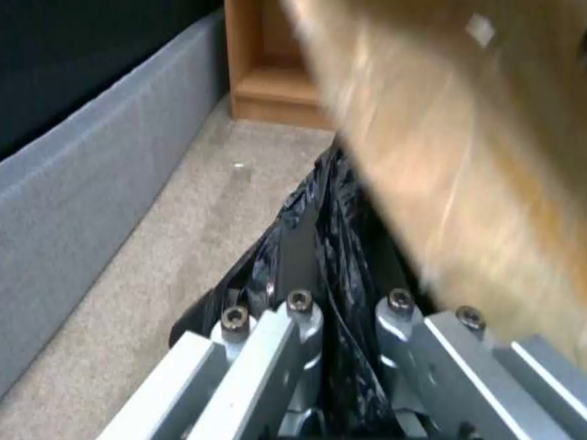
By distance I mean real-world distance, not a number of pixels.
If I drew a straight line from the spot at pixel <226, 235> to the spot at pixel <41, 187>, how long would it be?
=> 0.28 metres.
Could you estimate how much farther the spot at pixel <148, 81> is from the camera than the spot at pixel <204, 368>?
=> 0.55 metres.
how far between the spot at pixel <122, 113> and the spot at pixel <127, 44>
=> 0.13 metres.
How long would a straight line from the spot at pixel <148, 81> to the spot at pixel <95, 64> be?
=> 0.10 metres.
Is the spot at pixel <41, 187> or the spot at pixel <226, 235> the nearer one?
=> The spot at pixel <41, 187>.
